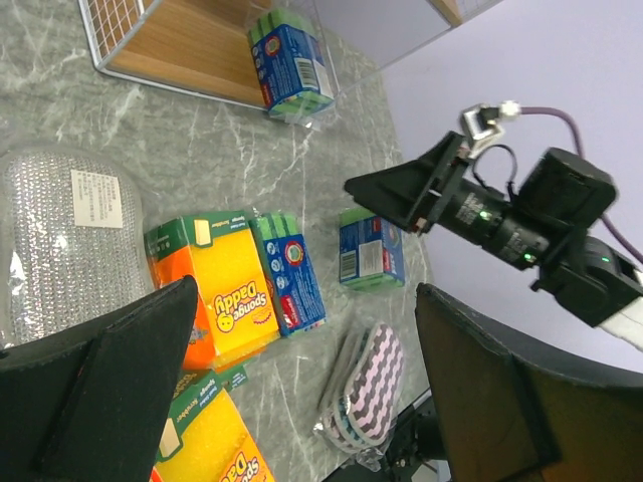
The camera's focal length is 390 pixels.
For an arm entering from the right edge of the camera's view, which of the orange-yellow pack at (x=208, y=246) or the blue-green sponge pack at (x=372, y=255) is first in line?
the blue-green sponge pack
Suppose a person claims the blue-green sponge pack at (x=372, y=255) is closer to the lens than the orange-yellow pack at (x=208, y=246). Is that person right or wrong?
wrong
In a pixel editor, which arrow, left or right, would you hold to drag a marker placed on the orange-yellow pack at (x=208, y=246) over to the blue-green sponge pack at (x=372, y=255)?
right
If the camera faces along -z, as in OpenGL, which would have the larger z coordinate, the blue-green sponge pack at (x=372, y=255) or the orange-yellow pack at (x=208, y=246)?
the orange-yellow pack
